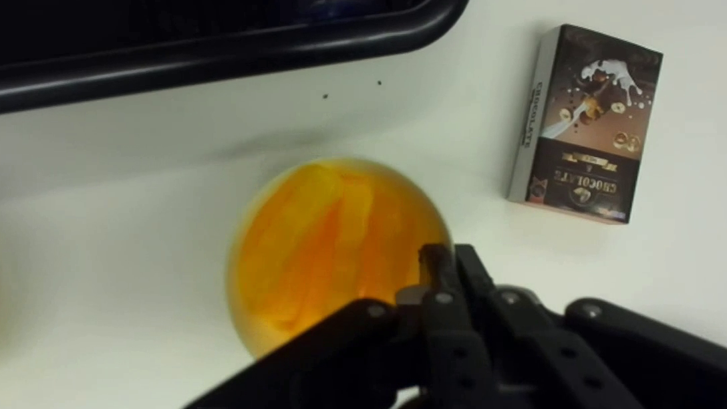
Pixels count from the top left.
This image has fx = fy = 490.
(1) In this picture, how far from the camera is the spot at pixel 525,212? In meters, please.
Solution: 0.227 m
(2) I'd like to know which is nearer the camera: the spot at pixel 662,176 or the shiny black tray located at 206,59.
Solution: The shiny black tray located at 206,59
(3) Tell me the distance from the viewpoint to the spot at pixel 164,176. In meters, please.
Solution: 0.194 m
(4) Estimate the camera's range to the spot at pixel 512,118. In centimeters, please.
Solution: 22.3 cm
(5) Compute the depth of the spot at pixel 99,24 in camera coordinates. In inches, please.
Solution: 7.2 in
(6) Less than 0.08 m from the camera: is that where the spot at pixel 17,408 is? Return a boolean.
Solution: False
